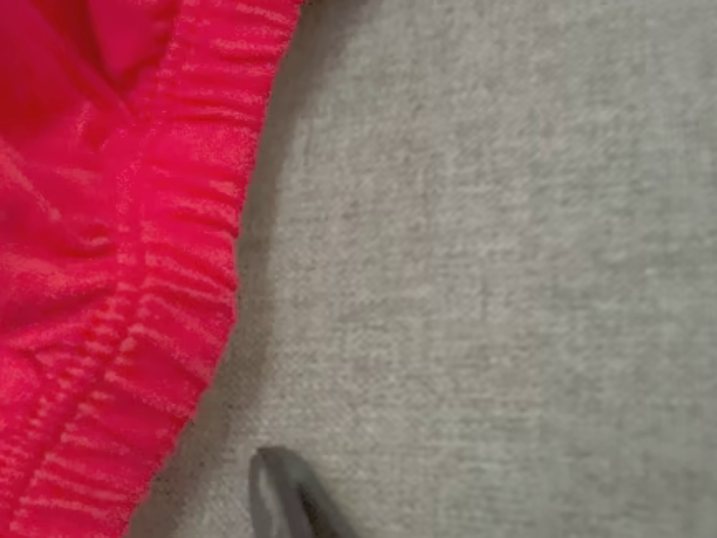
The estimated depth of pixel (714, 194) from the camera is 10cm.
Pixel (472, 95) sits 12cm from the camera.
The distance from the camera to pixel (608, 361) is 10cm.
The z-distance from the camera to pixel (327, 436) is 10cm.
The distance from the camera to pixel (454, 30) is 13cm.
